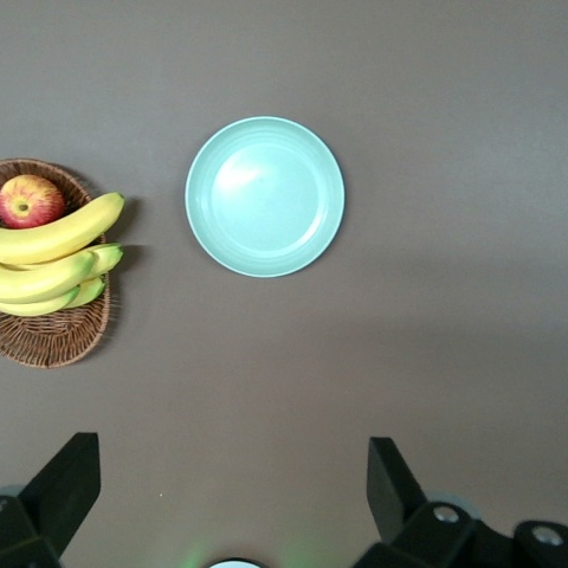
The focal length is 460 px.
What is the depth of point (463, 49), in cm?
54.7
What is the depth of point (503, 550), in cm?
9.9
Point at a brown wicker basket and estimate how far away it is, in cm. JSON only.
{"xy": [52, 340], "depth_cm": 64.1}
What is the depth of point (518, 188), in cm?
57.4
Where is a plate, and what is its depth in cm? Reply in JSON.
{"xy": [265, 200], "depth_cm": 59.2}
